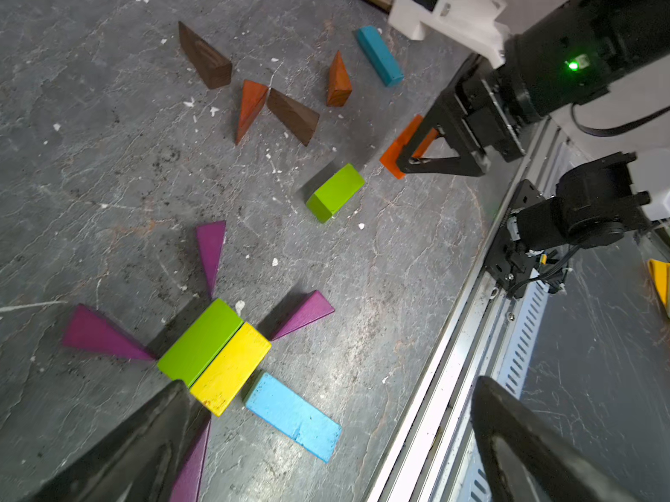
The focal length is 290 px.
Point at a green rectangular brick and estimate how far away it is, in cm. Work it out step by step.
Pixel: (202, 342)
Edge pixels: (186, 331), (216, 356)
Size in pixels = √((216 - 186)² + (356 - 331)²) = 39 px
True size ≈ 2.9 cm
Depth = focal length · true size / size in pixels = 290 · 2.9 / 39 = 21.6 cm
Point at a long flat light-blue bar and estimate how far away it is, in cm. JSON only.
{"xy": [293, 415], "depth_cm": 24.1}
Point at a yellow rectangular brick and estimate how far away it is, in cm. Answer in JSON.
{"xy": [231, 368], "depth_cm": 22.1}
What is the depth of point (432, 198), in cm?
39.7
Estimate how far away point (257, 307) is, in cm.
26.8
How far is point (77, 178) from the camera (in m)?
0.24
